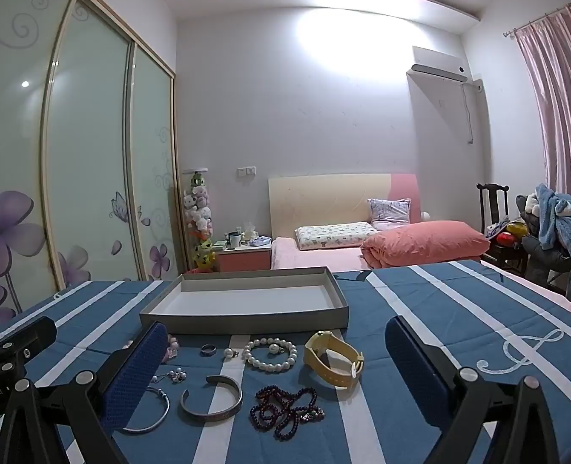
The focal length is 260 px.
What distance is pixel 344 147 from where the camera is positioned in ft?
7.915

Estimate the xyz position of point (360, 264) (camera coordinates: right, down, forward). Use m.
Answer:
(0.471, 0.205, 1.607)

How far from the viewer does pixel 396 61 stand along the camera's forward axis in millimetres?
2275

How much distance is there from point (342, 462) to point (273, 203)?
2321mm

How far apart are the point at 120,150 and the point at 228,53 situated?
1.618 m

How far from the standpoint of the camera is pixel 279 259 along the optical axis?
1.854 m

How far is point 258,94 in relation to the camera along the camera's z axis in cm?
232.3

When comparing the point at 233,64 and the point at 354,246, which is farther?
the point at 233,64

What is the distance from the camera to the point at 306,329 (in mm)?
364

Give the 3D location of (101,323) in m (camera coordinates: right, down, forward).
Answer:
(-0.346, 0.169, 0.383)

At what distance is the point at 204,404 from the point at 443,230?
1496 mm

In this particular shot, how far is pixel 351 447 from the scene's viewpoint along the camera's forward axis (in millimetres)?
160

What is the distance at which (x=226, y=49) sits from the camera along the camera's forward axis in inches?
87.93

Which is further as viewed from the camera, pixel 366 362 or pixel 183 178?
pixel 183 178

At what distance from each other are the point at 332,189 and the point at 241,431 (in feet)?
7.678

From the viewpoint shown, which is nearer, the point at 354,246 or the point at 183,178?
the point at 354,246

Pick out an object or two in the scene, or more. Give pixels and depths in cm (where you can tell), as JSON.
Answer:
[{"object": "shallow grey tray", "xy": [243, 320], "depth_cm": 35.8}, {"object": "dark ring", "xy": [208, 350]}, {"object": "open cuff", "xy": [211, 399], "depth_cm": 23.0}, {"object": "pearl bracelet", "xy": [270, 354]}, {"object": "yellow watch", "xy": [335, 359], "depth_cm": 29.3}]

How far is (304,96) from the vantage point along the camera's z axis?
7.659 ft
